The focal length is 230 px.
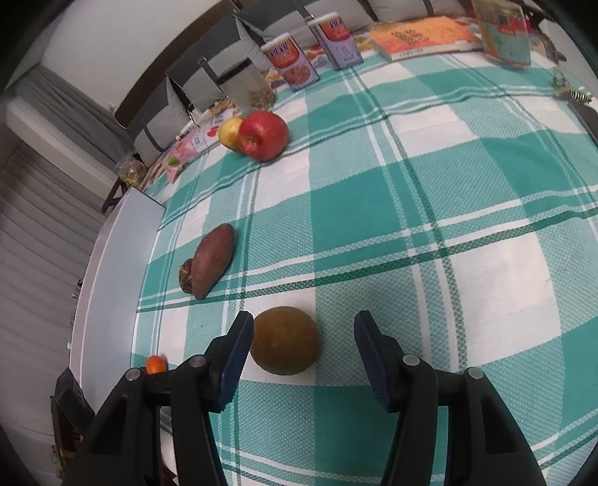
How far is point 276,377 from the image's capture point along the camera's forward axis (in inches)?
6.40

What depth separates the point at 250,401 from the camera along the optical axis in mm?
162

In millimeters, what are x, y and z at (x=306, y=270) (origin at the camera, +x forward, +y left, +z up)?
(190, -3, -11)

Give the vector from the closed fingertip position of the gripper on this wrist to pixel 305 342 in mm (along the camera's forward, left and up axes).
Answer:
(7, -1, -16)

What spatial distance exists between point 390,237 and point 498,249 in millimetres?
83

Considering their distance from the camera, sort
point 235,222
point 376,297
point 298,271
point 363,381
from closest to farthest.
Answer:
point 363,381 → point 376,297 → point 298,271 → point 235,222

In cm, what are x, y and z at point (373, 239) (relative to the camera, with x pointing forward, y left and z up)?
(16.9, -5.4, 1.3)

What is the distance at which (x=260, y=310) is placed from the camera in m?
0.197

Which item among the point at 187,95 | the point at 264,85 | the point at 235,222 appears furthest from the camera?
the point at 187,95

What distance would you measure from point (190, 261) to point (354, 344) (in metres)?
0.212

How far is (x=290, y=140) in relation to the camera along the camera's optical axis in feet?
0.950

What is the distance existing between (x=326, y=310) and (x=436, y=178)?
0.140m

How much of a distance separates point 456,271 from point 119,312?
0.477 meters

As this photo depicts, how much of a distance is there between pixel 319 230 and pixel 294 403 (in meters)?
0.143

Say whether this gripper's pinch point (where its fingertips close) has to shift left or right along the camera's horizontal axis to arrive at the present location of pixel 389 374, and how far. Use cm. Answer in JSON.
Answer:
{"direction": "right", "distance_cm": 3.0}

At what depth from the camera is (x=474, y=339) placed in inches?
4.12

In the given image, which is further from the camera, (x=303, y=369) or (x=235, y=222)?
(x=235, y=222)

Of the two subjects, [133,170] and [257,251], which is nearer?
[257,251]

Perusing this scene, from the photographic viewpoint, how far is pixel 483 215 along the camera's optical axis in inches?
5.03

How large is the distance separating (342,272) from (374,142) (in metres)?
0.142

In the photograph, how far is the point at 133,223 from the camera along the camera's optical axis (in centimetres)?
36.9

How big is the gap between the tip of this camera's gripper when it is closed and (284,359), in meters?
0.028

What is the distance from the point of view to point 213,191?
1.113ft

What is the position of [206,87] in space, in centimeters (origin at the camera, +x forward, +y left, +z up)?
(94.1, 53.6, 94.5)

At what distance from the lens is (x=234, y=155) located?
358mm

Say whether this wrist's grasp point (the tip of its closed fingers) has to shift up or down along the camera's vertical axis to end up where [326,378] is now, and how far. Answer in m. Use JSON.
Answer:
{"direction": "down", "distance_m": 0.047}

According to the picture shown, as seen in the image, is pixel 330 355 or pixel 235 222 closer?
pixel 330 355
